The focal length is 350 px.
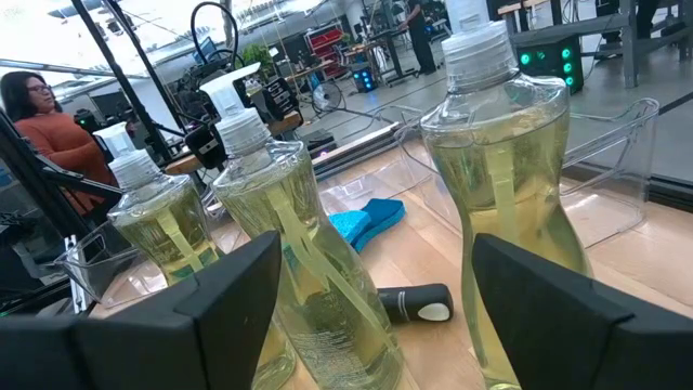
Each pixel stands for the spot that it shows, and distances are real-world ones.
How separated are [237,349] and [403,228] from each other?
385 millimetres

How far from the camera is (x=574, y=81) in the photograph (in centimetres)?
281.2

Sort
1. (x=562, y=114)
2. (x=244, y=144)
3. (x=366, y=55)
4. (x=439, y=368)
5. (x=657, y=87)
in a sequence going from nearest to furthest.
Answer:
(x=562, y=114) < (x=244, y=144) < (x=439, y=368) < (x=657, y=87) < (x=366, y=55)

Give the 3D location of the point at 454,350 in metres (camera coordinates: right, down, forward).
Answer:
(0.086, 0.124, 0.274)

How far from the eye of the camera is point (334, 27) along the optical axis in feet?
14.534

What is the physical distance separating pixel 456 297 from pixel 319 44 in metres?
4.593

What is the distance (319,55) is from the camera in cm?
447.4

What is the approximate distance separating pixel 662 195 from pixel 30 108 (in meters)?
2.458

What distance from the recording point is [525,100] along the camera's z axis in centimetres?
14.9

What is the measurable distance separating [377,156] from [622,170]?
1.218ft

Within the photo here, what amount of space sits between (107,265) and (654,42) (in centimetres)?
381.3

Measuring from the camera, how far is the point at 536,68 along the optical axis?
3203mm

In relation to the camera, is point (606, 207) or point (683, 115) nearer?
point (606, 207)

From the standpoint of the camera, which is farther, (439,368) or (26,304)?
(26,304)

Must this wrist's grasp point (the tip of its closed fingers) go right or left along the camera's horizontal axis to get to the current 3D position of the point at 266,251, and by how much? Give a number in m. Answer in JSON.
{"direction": "left", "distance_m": 0.030}

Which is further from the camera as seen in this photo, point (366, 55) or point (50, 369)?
point (366, 55)

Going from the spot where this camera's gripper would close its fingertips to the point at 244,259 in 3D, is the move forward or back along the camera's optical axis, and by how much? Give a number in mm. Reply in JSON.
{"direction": "back", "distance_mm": 27}

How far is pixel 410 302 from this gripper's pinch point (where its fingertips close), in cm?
21.4

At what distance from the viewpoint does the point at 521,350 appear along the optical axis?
84 mm

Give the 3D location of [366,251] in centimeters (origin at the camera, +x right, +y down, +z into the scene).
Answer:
(2.7, 7.4, 43.2)

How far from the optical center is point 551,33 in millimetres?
3013

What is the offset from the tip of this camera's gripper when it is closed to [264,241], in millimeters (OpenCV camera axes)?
(-32, -5, -14)

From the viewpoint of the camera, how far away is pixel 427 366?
0.887 feet

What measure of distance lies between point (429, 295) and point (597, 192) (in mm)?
226

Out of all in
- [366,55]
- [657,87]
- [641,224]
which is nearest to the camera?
[641,224]

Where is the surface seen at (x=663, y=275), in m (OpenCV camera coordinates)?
(0.252, 0.066, 0.274)

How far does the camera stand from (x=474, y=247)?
11.1cm
